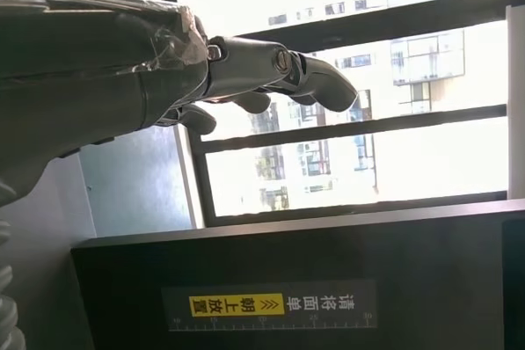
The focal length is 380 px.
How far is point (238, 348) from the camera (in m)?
0.38
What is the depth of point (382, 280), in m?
0.34
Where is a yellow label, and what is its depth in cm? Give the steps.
Location: (232, 305)
Edges: (190, 306), (283, 304)
Size in the image = √((283 − 190)² + (306 − 304)²) = 93 px
Real size ≈ 9.3 cm
Depth = focal length × real size ÷ size in the image = 380 × 9.3 ÷ 93 = 38.0 cm
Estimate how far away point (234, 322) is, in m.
0.37
